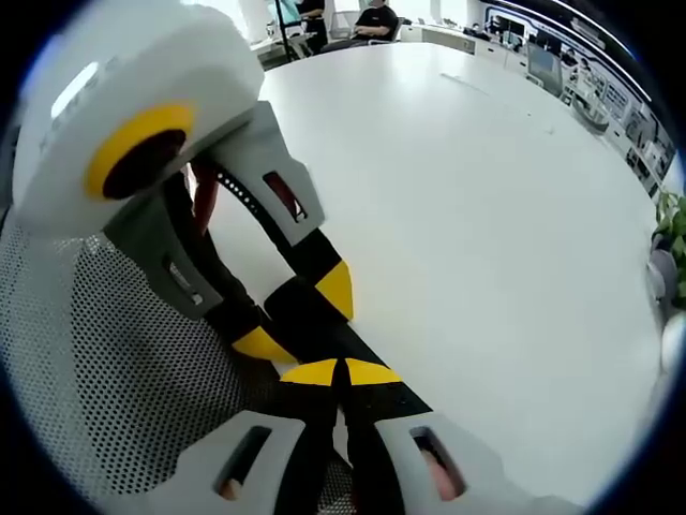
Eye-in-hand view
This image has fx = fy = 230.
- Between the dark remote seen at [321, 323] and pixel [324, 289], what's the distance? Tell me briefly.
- Around 0.030 meters.
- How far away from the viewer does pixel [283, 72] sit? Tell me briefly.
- That's 0.502 meters.
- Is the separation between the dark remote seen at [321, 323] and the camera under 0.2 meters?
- Yes.
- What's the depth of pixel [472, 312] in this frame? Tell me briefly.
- Approximately 0.145 meters.
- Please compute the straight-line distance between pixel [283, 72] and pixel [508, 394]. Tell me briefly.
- Straight line: 0.833 meters.
